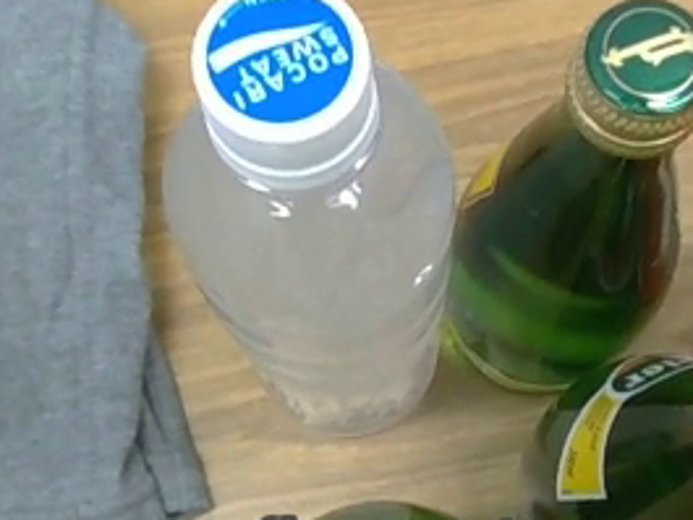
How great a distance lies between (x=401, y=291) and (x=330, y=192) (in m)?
0.039

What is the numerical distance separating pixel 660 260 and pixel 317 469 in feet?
0.494

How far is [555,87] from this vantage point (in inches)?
15.86

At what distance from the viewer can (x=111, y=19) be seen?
0.394 meters

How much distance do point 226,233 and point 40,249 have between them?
0.174 m

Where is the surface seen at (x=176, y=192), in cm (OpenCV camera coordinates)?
(-3.5, -1.4, 22.3)

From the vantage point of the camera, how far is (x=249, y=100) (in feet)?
0.579

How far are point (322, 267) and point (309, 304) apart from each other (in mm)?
11

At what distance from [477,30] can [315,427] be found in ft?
0.552

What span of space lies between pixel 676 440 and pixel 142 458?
0.197m

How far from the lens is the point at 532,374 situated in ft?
1.073

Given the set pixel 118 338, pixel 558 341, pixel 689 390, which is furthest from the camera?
pixel 118 338

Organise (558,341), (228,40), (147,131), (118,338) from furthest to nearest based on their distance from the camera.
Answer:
(147,131)
(118,338)
(558,341)
(228,40)

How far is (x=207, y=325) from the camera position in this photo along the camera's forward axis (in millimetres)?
380

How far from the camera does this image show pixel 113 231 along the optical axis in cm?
36.5

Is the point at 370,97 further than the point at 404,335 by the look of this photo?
No

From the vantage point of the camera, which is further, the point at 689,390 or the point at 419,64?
the point at 419,64

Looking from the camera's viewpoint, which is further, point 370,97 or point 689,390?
point 689,390

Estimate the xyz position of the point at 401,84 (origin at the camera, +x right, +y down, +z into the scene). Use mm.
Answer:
(12, -36, 224)

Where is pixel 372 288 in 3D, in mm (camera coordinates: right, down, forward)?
(6, 7, 225)

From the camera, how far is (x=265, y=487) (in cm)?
36.0

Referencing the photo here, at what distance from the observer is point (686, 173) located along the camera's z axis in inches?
15.33

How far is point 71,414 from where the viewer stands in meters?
0.353
